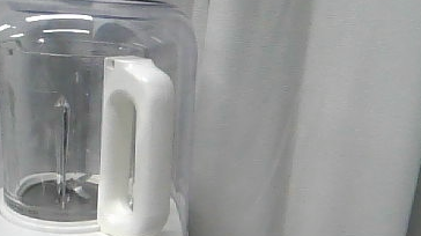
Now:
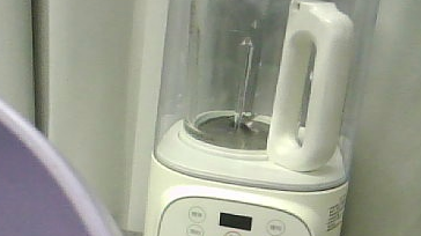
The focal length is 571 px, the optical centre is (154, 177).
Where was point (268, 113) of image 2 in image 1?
[98, 176]
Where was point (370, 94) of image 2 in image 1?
[203, 145]
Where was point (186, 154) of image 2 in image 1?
[5, 234]
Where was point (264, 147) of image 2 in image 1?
[94, 216]
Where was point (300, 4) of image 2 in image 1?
[114, 61]
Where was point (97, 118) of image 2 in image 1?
out of view
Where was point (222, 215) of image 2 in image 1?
out of view
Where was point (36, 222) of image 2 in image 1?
out of view
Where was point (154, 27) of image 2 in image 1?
out of view
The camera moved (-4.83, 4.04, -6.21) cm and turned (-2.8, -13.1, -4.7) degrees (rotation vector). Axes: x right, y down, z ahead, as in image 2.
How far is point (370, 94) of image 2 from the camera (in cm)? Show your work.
In image 1: (203, 145)
Lens distortion: small
With the camera's turn undone = (203, 145) rotated by (2.8, 13.1, 4.7) degrees = (344, 124)
Disparity in y = 124 − 94 = 30 px
Pixels from centre = 124 − 177 = -53 px
Depth = (focal length × move down − pixels from centre × move ahead) / disparity = (571 × 4.04 − (-53) × (-6.21)) / 30 = (2306.84 − 329.13) / 30 = 1977.71 / 30 = 65.9 cm
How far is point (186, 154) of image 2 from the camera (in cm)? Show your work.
In image 1: (5, 234)
Lens distortion: small
With the camera's turn undone = (5, 234) rotated by (2.8, 13.1, 4.7) degrees = (136, 198)
Disparity in x = 136 − 186 = -50 px
Pixels from centre = 136 − 154 = -18 px
Depth = (focal length × move right − pixels from centre × move ahead) / disparity = (571 × (-4.83) − (-18) × (-6.21)) / (-50) = (-2757.93 − 111.78) / (-50) = -2869.71 / (-50) = 57.4 cm
